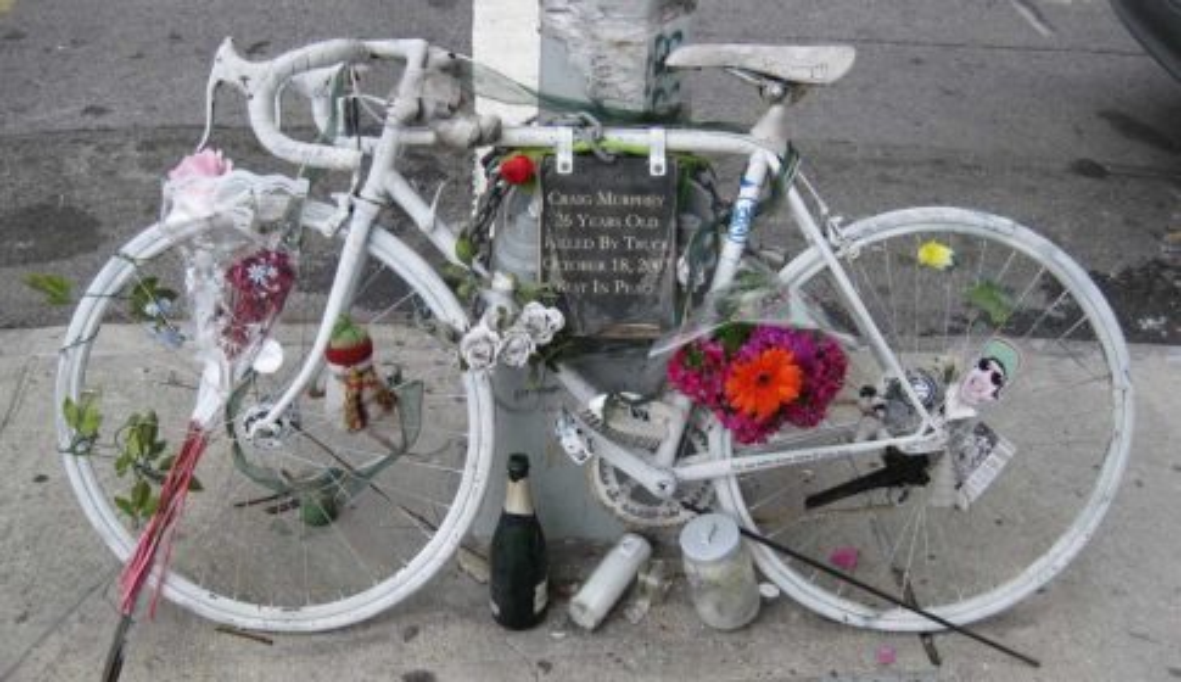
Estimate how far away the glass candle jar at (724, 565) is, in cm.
304.9
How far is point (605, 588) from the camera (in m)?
3.145
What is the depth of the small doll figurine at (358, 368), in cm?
311.5
